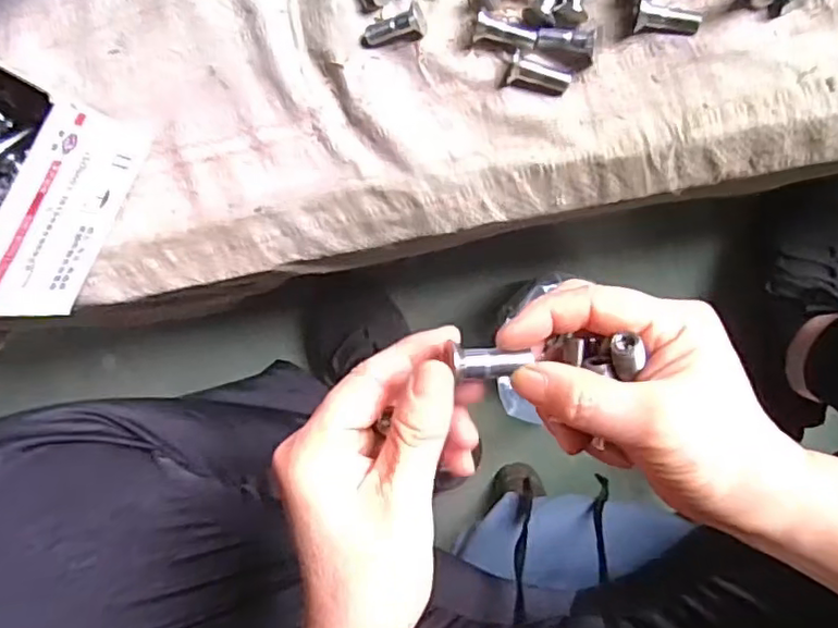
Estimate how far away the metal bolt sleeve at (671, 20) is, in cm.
35.8
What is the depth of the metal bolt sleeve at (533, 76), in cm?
37.0
